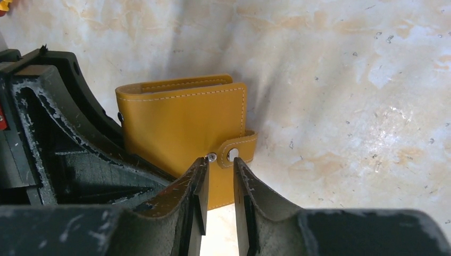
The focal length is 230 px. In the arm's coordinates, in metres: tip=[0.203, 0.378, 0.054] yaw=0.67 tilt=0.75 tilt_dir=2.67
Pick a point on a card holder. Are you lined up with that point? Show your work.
Card holder: at (183, 121)
Going straight down, the gripper lands at: (221, 159)
Error right in the picture ≈ -0.017 m
Error up in the picture ≈ 0.027 m
Picture right, in the arm's axes = (cos(yaw), sin(yaw)) = (cos(0.67), sin(0.67)) = (0.784, 0.621)
Picture up, in the arm's axes = (-sin(yaw), cos(yaw)) = (-0.621, 0.784)
Move = error right × picture right + error up × picture up = -0.017 × (0.784, 0.621) + 0.027 × (-0.621, 0.784) = (-0.030, 0.011) m
Goal = tip + move = (0.203, 0.378) + (-0.030, 0.011) = (0.173, 0.389) m
Length of the move = √((-0.030)² + 0.011²) = 0.032 m
Lined up (within 0.02 m)? 0.032 ≥ 0.02, so no
